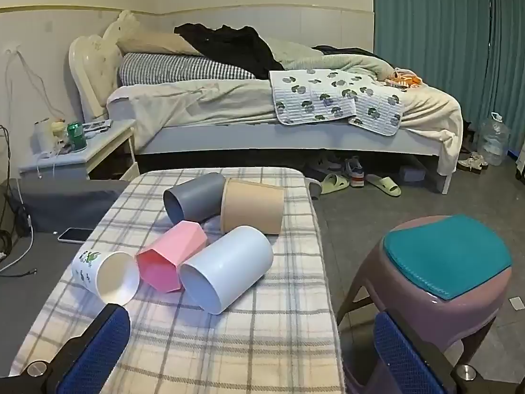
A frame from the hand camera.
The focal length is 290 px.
Say which is more distant from the camera: the plain white cup at pixel column 217, row 276 or the grey cup at pixel column 193, row 201.

the grey cup

Estimate the physical length of the plain white cup at pixel column 217, row 276 from the picture. Round it.

5 in

How far back from the lens is the pink hexagonal cup at pixel column 159, row 260? Round it.

13 in

I'd like to know the width of the plain white cup at pixel column 217, row 276. Round it.

3 in

